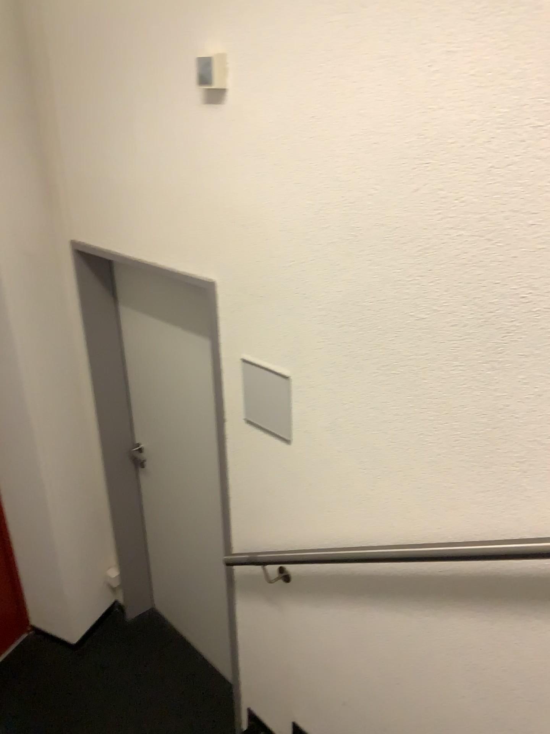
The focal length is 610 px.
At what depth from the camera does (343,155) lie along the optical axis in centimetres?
135

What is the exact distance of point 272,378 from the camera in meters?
1.74

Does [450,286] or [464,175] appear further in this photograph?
[450,286]

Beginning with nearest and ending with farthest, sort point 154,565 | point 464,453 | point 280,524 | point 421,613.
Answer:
point 464,453
point 421,613
point 280,524
point 154,565

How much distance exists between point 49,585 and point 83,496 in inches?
17.4

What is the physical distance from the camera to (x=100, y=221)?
2.23 m

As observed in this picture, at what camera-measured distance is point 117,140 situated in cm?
200

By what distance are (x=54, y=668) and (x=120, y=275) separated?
1966 millimetres

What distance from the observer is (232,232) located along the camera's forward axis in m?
1.71

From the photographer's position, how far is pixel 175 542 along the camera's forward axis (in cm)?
285

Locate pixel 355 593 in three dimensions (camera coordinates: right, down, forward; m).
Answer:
(0.23, 0.67, 1.75)

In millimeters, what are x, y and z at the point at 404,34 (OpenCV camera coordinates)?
(250, -624, 1173)

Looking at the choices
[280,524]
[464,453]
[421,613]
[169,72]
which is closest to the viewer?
[464,453]

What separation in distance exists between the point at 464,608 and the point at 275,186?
1.13 metres

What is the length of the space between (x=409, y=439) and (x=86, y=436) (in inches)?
74.7

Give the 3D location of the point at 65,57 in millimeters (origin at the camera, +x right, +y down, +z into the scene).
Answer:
(-714, -1035, 2092)

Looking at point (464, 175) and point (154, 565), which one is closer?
point (464, 175)

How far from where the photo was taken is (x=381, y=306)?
1.40 metres

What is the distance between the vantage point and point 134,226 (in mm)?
2062

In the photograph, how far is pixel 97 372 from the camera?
2762mm

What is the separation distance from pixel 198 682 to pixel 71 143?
2.42m

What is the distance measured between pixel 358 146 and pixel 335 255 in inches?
10.0

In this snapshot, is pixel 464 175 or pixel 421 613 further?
pixel 421 613
